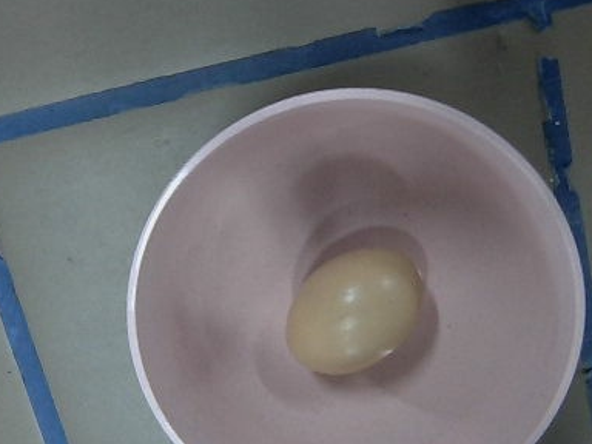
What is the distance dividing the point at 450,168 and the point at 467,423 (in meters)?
0.10

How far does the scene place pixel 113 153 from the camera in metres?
0.28

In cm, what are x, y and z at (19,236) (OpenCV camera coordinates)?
(-10.9, 0.6, 28.7)

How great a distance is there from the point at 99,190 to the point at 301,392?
0.369ft

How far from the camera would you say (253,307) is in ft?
0.92

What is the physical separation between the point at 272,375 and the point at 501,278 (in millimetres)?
97

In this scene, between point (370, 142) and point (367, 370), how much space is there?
9.5 cm

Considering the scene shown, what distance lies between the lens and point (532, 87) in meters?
0.27

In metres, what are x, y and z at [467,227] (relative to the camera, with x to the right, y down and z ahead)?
(0.065, 0.002, 0.266)

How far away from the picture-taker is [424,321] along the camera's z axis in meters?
0.28

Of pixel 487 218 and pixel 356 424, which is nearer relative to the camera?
pixel 487 218

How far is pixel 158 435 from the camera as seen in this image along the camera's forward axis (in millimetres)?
303

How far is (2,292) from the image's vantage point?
0.958 feet

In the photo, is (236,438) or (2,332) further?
(2,332)

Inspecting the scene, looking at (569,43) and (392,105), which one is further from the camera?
(569,43)

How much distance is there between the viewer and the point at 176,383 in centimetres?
24.4

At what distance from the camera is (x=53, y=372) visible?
0.979 feet

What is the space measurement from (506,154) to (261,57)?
102mm

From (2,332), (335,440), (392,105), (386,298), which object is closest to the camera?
(392,105)

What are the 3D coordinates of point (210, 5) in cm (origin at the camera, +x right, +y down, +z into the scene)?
(-3.1, -8.0, 26.8)

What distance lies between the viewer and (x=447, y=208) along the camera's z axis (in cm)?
26.6

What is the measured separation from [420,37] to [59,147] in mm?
144

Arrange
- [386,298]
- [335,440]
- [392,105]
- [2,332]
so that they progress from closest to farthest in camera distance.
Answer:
[392,105] < [386,298] < [335,440] < [2,332]
